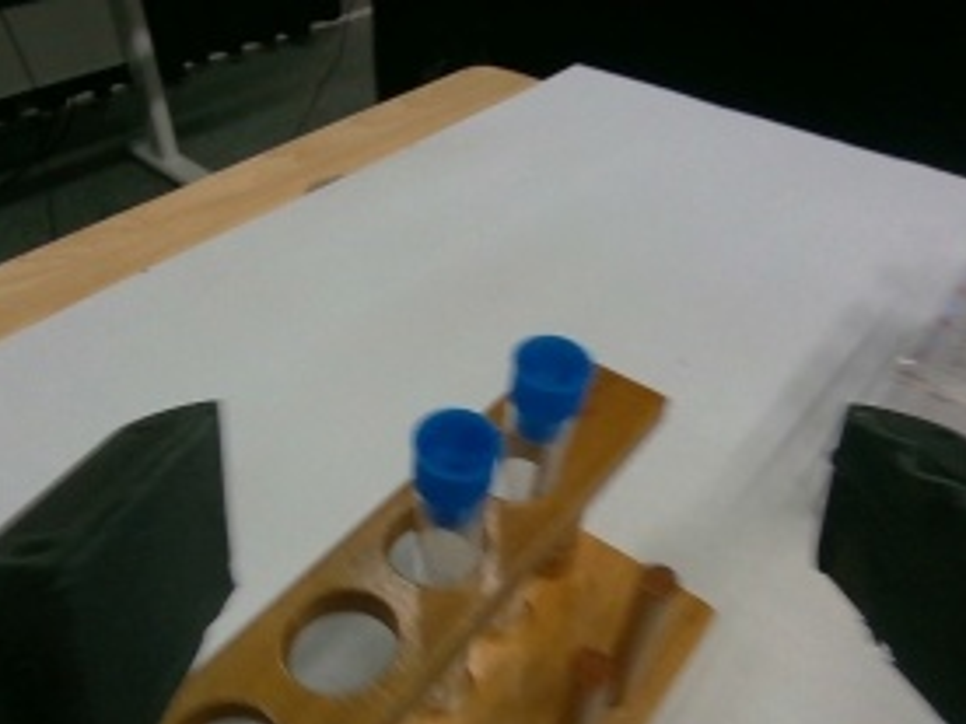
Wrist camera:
Can you tell how far the blue-capped test tube at pixel (551, 358) is from the camera (mm)?
About 155 millimeters.
Edge to edge, how wide is the blue-capped test tube at pixel (551, 358) (mm)?
About 14 millimeters.
